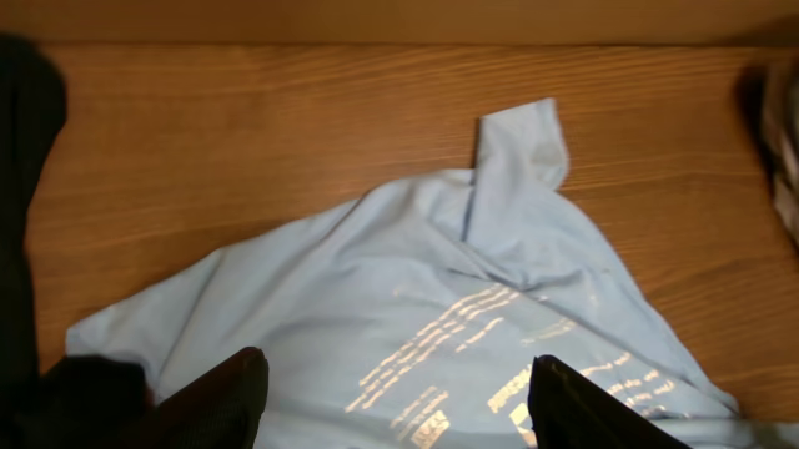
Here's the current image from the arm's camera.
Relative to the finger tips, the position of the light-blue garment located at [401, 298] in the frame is higher.
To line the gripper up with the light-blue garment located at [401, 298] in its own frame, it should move 0.1 centimetres right and 15.2 centimetres down.
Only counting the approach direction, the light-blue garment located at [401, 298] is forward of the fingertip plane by 23.4 centimetres.
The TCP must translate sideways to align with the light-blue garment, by 0.1 centimetres right.
